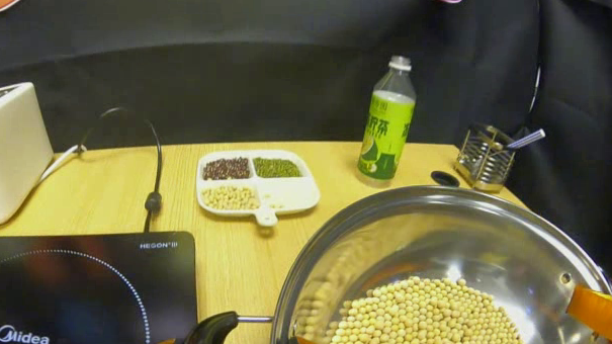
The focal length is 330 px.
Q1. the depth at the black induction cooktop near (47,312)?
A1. Roughly 0.155 m.

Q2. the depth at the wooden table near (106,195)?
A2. Roughly 0.373 m.

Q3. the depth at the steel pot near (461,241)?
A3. Roughly 0.263 m.

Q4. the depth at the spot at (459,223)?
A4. Roughly 0.257 m.

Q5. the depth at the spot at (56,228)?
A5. Roughly 0.295 m.

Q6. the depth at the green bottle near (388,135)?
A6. Roughly 0.418 m.

